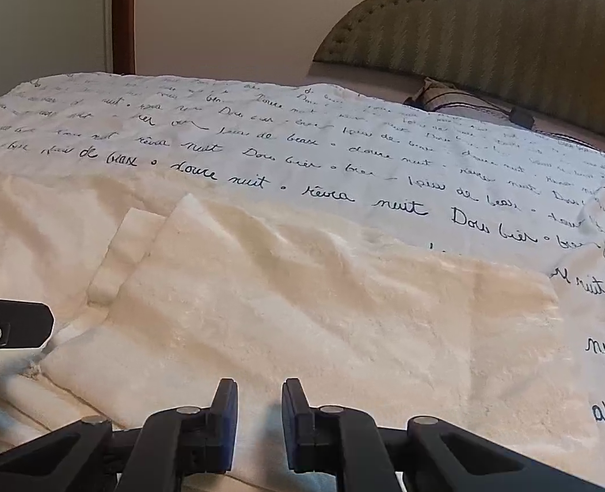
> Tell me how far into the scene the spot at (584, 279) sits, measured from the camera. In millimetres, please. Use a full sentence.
The spot at (584, 279) appears at a camera distance of 289 millimetres.
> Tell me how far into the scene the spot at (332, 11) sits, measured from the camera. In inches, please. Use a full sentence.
The spot at (332, 11) is at a depth of 52.3 inches.
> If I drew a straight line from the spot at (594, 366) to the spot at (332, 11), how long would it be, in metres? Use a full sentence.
The 3D distance between the spot at (594, 366) and the spot at (332, 11) comes to 1.421 metres.
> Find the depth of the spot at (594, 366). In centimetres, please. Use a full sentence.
The spot at (594, 366) is at a depth of 21.1 centimetres.
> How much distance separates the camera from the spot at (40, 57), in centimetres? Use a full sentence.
From the viewpoint of this photo, the spot at (40, 57) is 108.2 centimetres away.
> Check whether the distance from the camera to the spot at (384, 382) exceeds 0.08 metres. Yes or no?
Yes.
